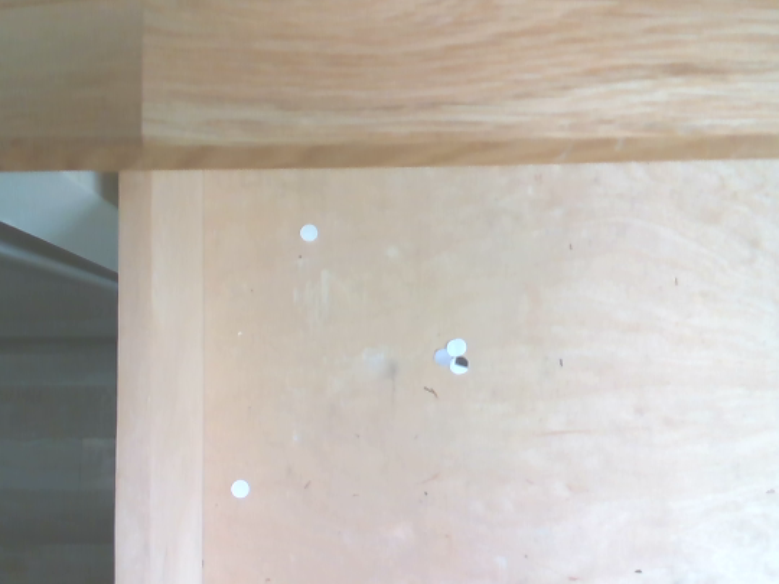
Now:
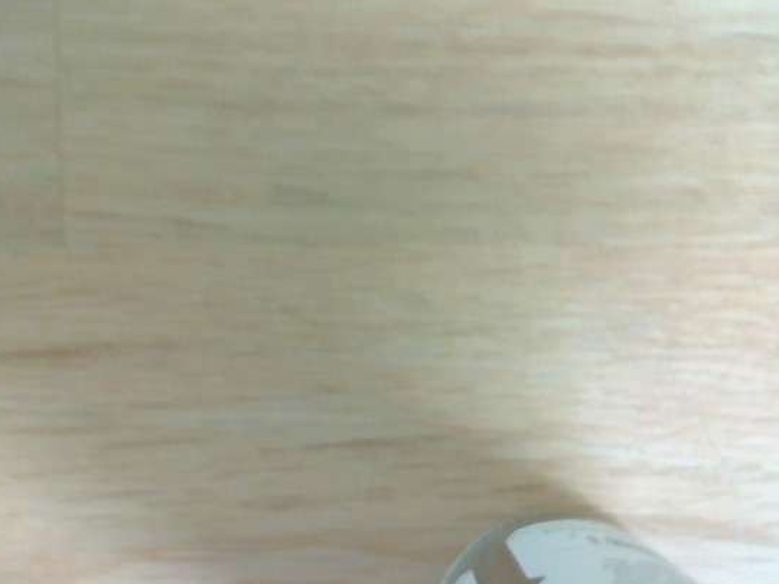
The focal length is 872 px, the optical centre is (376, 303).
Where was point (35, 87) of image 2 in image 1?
out of view
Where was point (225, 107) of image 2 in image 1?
out of view
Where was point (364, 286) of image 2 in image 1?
out of view
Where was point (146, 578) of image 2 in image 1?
out of view
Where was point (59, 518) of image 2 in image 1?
out of view
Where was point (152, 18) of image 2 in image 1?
out of view
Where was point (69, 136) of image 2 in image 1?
out of view
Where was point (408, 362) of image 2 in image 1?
out of view
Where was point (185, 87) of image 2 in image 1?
out of view
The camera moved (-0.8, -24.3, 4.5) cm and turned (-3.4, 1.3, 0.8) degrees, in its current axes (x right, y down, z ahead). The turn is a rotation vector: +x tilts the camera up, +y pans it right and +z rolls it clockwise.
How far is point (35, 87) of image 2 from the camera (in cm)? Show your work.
Match in image 1: out of view, so can't triangulate
Estimated depth ≈ 15.2 cm
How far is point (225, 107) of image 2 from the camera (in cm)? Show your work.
Match in image 1: out of view, so can't triangulate
Estimated depth ≈ 15.2 cm
